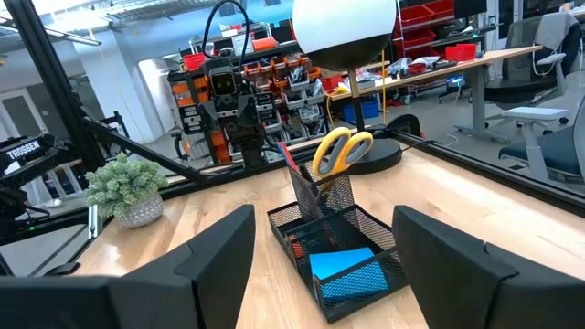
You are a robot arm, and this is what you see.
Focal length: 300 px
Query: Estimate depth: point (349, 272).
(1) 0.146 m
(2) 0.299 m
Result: (2)
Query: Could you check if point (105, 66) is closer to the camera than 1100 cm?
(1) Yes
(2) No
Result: (1)
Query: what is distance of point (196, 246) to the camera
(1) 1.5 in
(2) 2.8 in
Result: (2)
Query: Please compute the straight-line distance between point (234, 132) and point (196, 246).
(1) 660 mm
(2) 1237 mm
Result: (1)
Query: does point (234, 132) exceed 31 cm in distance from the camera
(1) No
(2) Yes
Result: (2)
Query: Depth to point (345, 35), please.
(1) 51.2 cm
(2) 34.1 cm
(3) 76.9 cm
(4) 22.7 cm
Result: (1)
